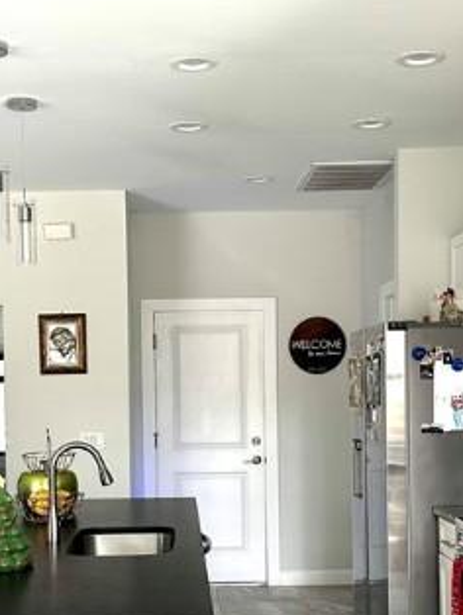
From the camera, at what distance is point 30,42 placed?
357 cm

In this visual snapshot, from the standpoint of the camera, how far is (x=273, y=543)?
6909mm

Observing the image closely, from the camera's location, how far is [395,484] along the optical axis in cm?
444

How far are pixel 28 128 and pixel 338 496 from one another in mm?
3563

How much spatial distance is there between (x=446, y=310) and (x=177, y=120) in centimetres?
147

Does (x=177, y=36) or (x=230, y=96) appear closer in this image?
(x=177, y=36)

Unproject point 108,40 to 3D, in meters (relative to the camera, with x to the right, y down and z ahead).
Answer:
(-0.42, -0.91, 3.58)

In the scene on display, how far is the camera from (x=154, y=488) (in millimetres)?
6881

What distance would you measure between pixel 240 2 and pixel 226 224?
378 cm

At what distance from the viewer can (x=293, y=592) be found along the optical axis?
668cm

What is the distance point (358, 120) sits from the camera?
473cm

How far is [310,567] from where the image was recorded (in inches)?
273

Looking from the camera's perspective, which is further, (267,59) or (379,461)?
(379,461)

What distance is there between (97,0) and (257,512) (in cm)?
445

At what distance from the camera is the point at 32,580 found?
2730 mm

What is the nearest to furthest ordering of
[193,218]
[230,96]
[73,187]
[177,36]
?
[177,36] → [230,96] → [73,187] → [193,218]

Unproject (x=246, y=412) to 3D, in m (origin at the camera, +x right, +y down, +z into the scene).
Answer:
(0.10, 0.73, 7.00)

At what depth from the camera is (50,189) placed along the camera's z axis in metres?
6.00

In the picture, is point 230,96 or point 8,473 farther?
point 8,473

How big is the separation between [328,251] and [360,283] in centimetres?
31

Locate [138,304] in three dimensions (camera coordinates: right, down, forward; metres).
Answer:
(-0.64, -0.01, 6.97)

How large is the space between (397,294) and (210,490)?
2335 millimetres

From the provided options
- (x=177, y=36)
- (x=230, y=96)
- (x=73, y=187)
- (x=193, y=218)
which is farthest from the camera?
(x=193, y=218)
